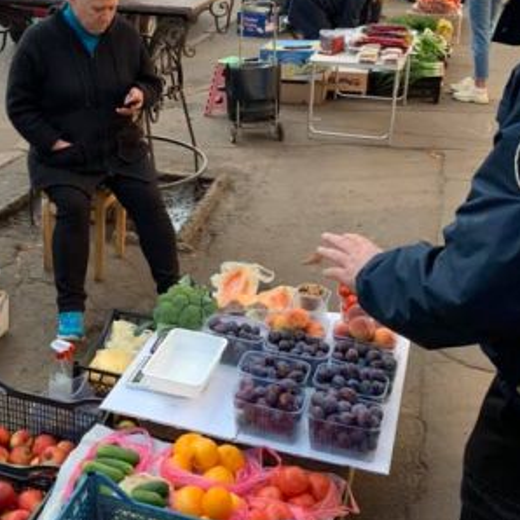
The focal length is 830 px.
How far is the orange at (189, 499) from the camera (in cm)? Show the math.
Edge pixels: (171, 500), (203, 500)
True size ≈ 9.9 cm
Size in the image = 203 - 171 = 32 px
Distance = focal length × true size / size in the image = 830 × 9.9 / 32 = 256.8 cm
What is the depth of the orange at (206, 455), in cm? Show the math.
Edge pixels: (202, 437), (203, 473)
True size ≈ 12.3 cm
Size in the image = √((203 - 202)² + (473 - 437)²) = 36 px
Distance = focal length × true size / size in the image = 830 × 12.3 / 36 = 283.6 cm
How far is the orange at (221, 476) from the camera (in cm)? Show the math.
Edge pixels: (203, 474), (235, 478)
True size ≈ 10.5 cm
Size in the image = √((235 - 203)² + (478 - 474)²) = 32 px
Distance = focal length × true size / size in the image = 830 × 10.5 / 32 = 272.3 cm
